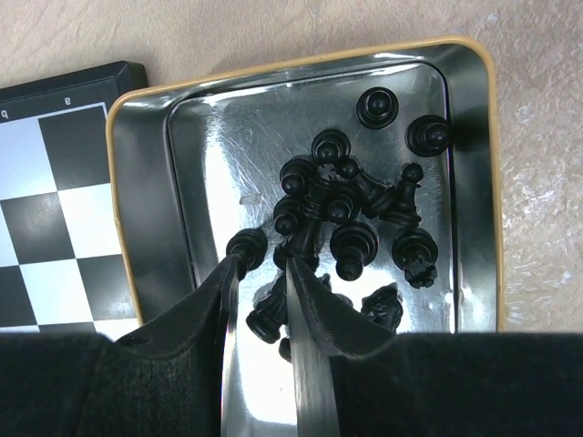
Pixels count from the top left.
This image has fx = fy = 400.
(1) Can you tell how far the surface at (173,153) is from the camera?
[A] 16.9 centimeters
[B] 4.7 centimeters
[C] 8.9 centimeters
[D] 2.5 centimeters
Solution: [A] 16.9 centimeters
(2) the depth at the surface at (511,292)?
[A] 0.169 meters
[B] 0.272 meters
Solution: [A] 0.169 meters
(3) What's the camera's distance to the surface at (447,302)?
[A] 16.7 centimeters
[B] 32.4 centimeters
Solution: [A] 16.7 centimeters
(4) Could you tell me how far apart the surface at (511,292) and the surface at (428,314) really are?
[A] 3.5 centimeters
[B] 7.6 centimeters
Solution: [A] 3.5 centimeters
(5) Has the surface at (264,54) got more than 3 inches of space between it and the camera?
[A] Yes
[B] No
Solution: [A] Yes
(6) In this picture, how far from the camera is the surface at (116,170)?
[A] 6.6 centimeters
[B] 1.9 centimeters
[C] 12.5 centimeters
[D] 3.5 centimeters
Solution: [C] 12.5 centimeters
